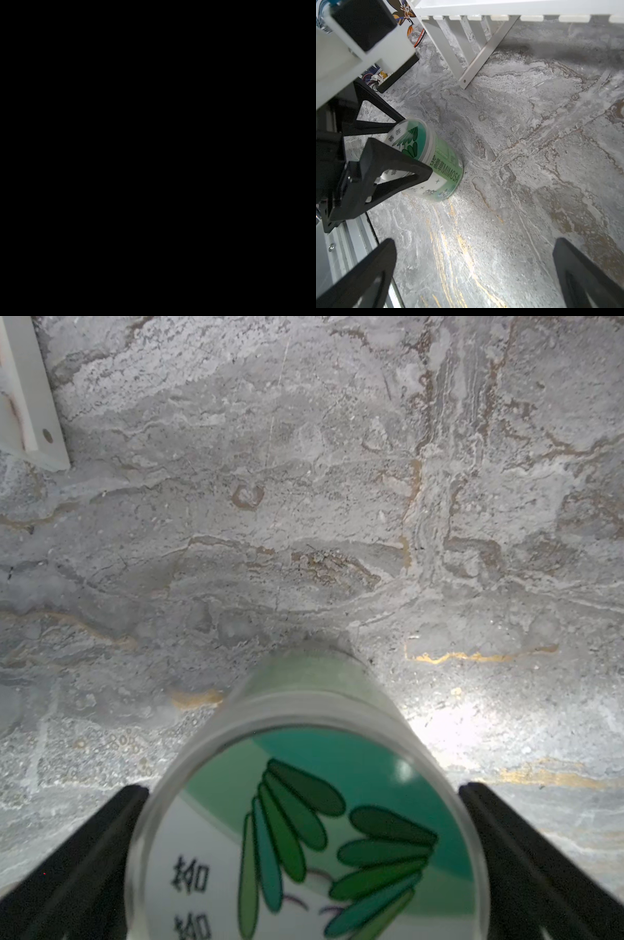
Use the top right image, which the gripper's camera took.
the seed container at (x=443, y=165) lateral offset (inches): left: 1.7
the seed container at (x=443, y=165) distance to camera (inches): 8.7
